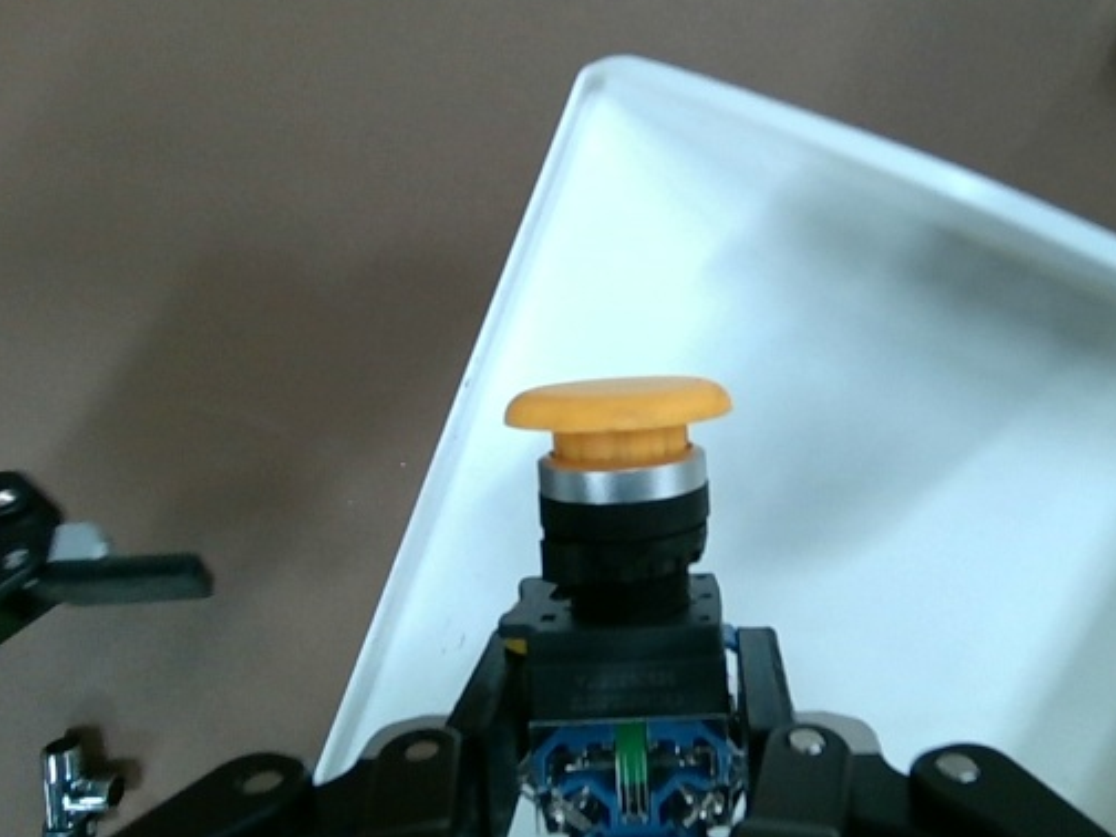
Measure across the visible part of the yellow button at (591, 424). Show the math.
Actual size: about 3.3 cm
Opposite edges: (522, 428), (714, 418)
Size in pixels = sqrt((714 - 522)^2 + (428 - 418)^2) = 192 px
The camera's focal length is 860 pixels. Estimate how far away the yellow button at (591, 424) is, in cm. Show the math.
Distance from the camera = focal length * actual size / size in pixels = 860 * 3.3 / 192 = 14.8 cm
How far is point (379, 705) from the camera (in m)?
0.260
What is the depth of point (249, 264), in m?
0.422
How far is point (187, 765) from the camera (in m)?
0.479
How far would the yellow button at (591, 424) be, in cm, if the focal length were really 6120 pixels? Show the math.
Distance from the camera = focal length * actual size / size in pixels = 6120 * 3.3 / 192 = 105.2 cm
